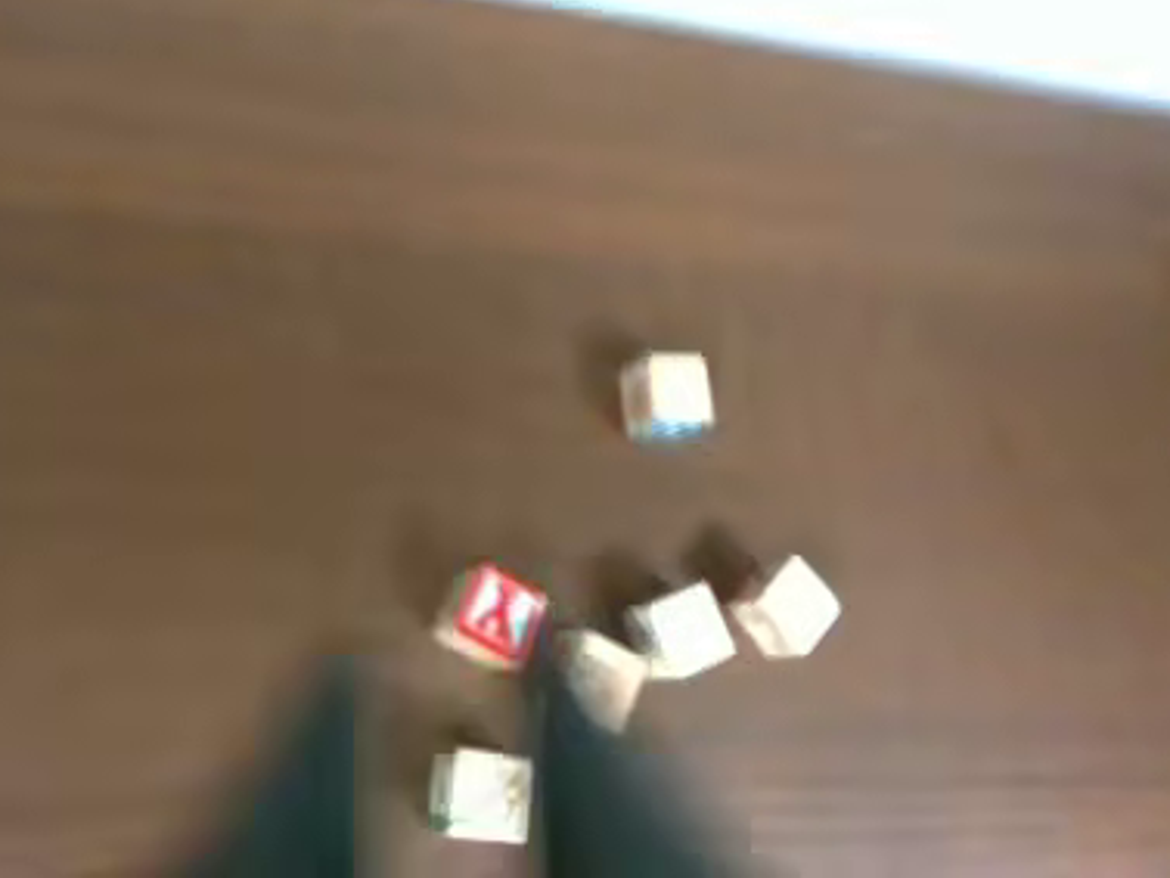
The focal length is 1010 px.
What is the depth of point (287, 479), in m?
0.423
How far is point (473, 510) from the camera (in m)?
0.442
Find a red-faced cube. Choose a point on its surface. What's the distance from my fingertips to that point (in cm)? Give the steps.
Where the fingertips would meet: pixel (448, 678), depth ≈ 9.5 cm
Red-faced cube: pixel (491, 618), depth ≈ 39.6 cm
Ahead = object depth − fingertip depth = 39.6 − 9.5 = 30.1 cm
Right of the fingertips ≈ 1.4 cm
Down from the fingertips ≈ 8.3 cm
Straight-line distance = √(ahead² + right² + down²) = √(30.1² + 1.4² + 8.3²) = 31.3 cm
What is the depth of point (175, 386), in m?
0.423
